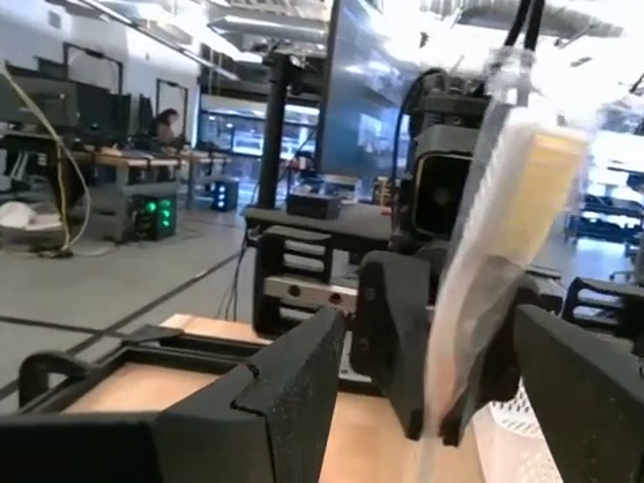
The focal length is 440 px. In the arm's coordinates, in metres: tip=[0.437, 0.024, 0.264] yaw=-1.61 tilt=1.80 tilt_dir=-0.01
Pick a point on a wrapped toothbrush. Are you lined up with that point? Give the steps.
Wrapped toothbrush: at (496, 240)
Spot straight below the gripper: (424, 320)
Error right in the image ≈ 0.012 m
Error up in the image ≈ -0.013 m (measured in the arm's xy plane; from this camera angle, the point appears above the landing spot)
Image right, in the arm's axes = (cos(yaw), sin(yaw)) = (cos(-1.61), sin(-1.61)) = (-0.039, -0.999)
Image up, in the arm's axes = (-sin(yaw), cos(yaw)) = (0.999, -0.039)
Move = error right × image right + error up × image up = 0.012 × (-0.039, -0.999) + (-0.013) × (0.999, -0.039) = (-0.013, -0.011) m
Target = tip + move = (0.437, 0.024) + (-0.013, -0.011) = (0.424, 0.013) m
Length of the move = √((-0.013)² + (-0.011)²) = 0.017 m
Lined up (within 0.02 m)? 0.017 < 0.02, so yes
